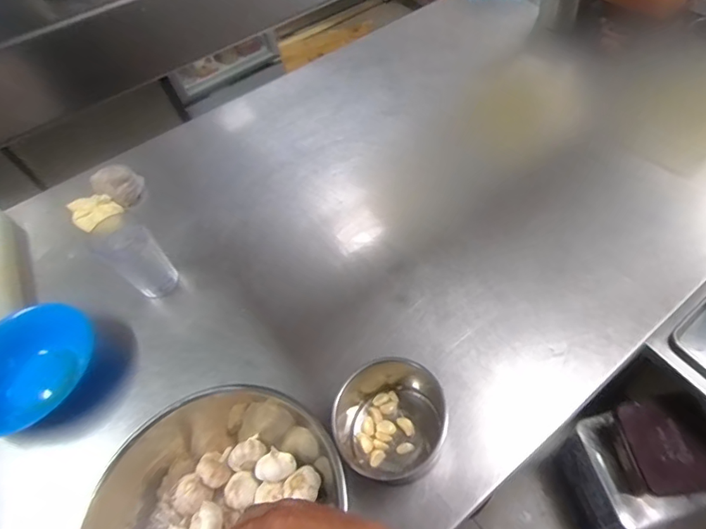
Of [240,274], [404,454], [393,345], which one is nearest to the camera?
[404,454]

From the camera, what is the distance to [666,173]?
0.887 metres

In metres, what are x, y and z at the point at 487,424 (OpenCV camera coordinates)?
(0.209, 0.246, 0.728)

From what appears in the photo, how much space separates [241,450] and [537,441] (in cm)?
43.6

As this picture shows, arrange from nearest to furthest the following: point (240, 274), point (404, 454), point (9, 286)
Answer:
point (404, 454)
point (240, 274)
point (9, 286)

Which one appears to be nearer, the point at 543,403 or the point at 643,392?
the point at 543,403

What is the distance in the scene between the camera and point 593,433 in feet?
3.759

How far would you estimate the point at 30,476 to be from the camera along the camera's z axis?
0.839m

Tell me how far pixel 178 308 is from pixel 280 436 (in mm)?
325

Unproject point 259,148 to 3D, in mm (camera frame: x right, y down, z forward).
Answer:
(-222, -284, 1139)

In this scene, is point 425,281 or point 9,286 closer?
point 425,281

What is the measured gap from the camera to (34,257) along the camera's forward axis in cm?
108.0

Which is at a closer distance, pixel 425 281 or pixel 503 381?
pixel 503 381

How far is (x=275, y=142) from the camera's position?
3.757ft

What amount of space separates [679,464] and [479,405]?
0.569 m

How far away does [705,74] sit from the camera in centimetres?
94.6

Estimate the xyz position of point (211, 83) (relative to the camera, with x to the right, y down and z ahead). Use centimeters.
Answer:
(-61.4, -79.7, 205.7)

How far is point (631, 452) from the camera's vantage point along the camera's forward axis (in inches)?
39.17

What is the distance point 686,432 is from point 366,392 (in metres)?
0.758

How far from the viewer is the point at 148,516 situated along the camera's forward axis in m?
0.730

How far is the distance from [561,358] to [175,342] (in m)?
0.677

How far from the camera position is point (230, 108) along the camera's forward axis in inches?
48.73

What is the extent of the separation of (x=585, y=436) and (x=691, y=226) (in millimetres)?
599
